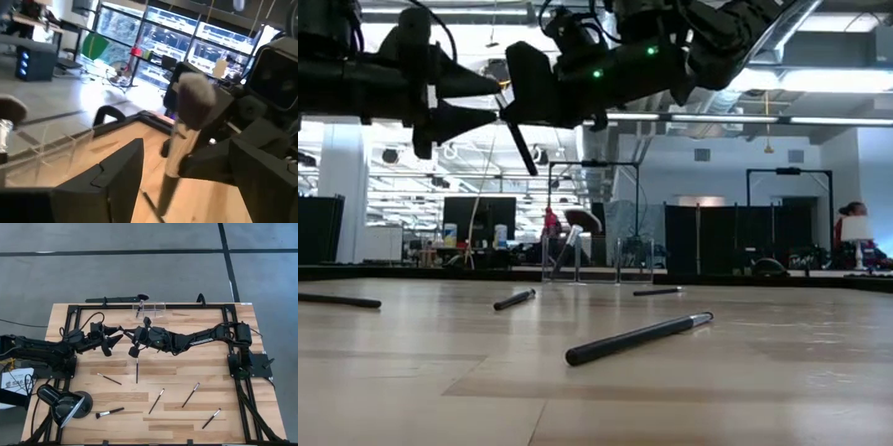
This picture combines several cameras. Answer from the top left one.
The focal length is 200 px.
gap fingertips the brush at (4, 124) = 11.9in
